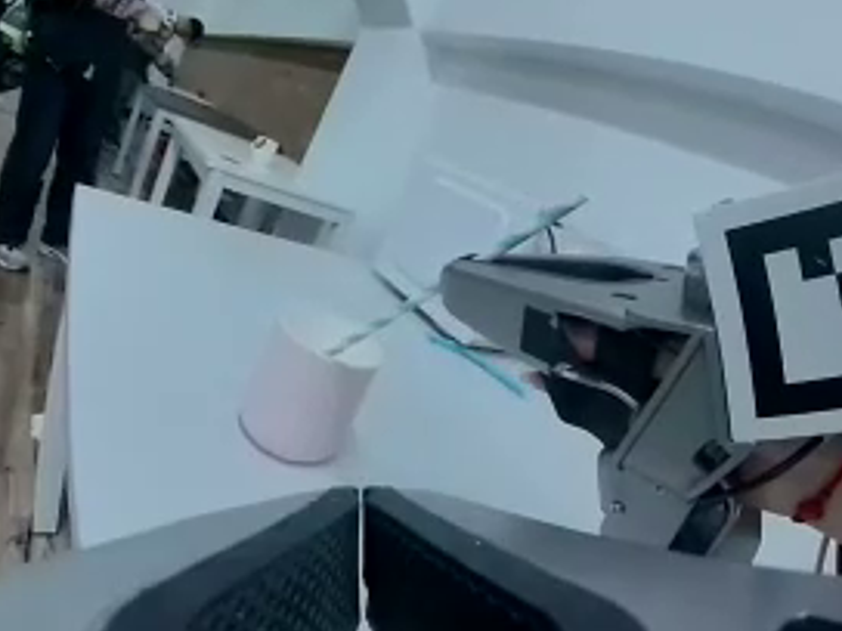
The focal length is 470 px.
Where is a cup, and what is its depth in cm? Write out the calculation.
Location: (304, 394)
Endpoints: (257, 365), (359, 410)
Span in pixels = sqrt((359 - 257)^2 + (410 - 365)^2) = 111 px
True span ≈ 7.6 cm
Distance from the camera = focal length * true span / span in pixels = 470 * 7.6 / 111 = 32.2 cm
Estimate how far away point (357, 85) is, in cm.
190.1
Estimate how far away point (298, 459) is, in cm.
31.1
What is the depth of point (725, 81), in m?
0.86
